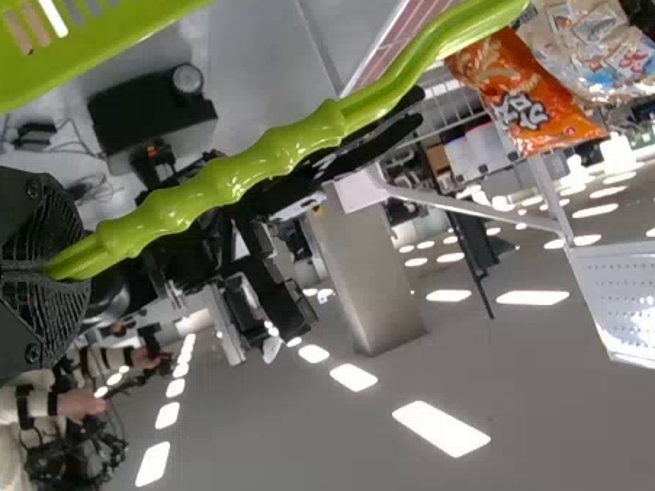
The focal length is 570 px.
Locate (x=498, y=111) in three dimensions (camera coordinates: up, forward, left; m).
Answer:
(0.187, 0.824, -0.237)

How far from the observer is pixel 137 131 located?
271.1cm

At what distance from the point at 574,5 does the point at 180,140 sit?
2.55m

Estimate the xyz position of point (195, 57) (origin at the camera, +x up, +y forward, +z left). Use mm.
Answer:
(943, 2850, 665)

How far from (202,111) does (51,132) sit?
0.82 meters

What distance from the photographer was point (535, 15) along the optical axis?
2.119ft

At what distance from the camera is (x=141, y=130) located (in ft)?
8.90

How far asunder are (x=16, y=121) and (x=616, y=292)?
2.68 m

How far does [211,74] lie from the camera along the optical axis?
3187mm

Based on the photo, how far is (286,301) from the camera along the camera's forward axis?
0.47 meters

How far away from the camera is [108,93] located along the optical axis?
2.73m

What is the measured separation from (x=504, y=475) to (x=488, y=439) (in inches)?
18.15

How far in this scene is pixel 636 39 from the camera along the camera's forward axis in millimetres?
594

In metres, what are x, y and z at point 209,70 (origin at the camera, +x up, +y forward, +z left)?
(0.955, 3.106, 0.644)

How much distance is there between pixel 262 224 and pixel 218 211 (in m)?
0.04

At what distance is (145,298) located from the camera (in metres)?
0.52

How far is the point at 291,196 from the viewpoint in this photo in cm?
45.9
